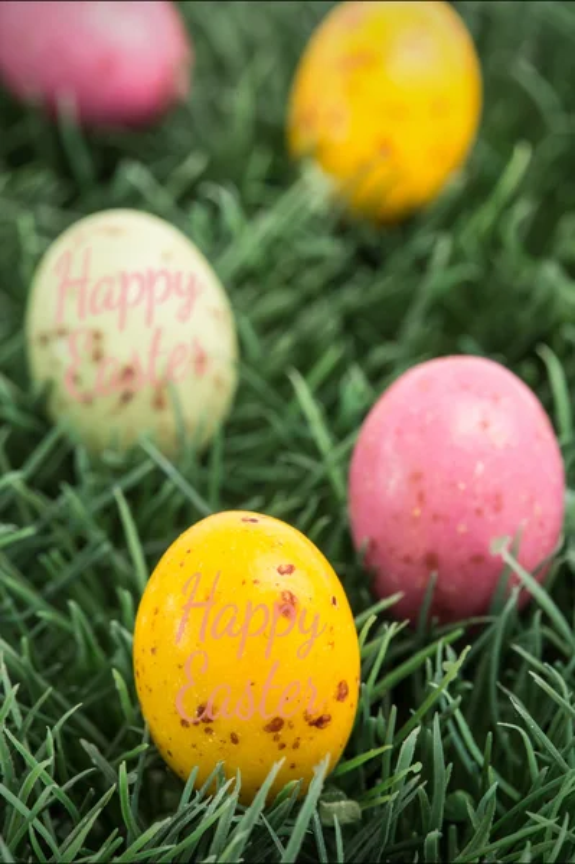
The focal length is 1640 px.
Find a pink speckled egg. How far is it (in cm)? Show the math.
Position in the image: (453, 484)
Endpoints: (412, 619), (482, 360)
Size in pixels = √((482 - 412)² + (619 - 360)²) = 268 px
Real size ≈ 3.2 cm
Depth = focal length · real size / size in pixels = 1640 · 3.2 / 268 = 19.6 cm
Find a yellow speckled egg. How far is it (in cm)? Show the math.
Position in the image: (247, 653)
Endpoints: (229, 511), (255, 794)
Size in pixels = √((255 - 229)² + (794 - 511)²) = 284 px
Real size ≈ 3.0 cm
Depth = focal length · real size / size in pixels = 1640 · 3.0 / 284 = 17.3 cm
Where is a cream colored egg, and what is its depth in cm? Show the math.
Position in the image: (133, 334)
Endpoints: (87, 219), (176, 450)
Size in pixels = √((176 - 87)² + (450 - 219)²) = 248 px
Real size ≈ 3.3 cm
Depth = focal length · real size / size in pixels = 1640 · 3.3 / 248 = 21.8 cm
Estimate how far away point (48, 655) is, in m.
0.20
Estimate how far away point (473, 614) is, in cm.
20.3
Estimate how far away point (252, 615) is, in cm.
17.1
